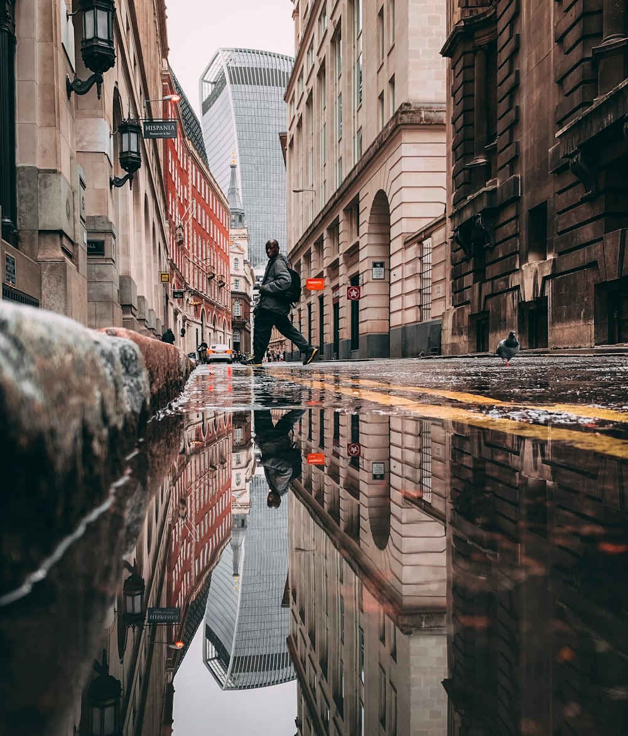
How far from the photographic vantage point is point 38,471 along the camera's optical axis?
0.96m

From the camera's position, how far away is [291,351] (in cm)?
5397

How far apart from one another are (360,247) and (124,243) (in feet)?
48.7

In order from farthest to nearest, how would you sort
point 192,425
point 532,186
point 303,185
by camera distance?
point 303,185 > point 532,186 > point 192,425

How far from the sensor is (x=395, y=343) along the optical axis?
24.6 m

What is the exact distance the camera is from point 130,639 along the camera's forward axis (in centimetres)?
71

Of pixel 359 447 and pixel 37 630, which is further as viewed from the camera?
pixel 359 447

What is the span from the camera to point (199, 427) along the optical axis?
2.91m

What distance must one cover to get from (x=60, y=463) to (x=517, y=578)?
2.34ft

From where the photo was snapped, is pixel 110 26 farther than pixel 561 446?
Yes

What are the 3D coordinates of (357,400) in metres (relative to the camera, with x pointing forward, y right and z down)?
(4.29, 0.28, 0.21)

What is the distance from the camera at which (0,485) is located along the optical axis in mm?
858

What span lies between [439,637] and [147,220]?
78.6 feet

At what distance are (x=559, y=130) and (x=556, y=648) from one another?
47.6 ft

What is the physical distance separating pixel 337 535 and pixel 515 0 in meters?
18.0

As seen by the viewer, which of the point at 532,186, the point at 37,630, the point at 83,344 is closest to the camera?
the point at 37,630

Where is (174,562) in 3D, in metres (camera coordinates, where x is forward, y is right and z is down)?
(1.03, -0.22, 0.31)

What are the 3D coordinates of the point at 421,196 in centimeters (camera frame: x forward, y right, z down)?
(2308, 377, -602)

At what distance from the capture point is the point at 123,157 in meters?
13.3

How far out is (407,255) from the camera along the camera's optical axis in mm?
23453

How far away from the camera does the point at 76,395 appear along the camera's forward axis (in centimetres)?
122

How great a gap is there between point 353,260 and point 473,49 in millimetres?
14500

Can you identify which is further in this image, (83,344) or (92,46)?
(92,46)
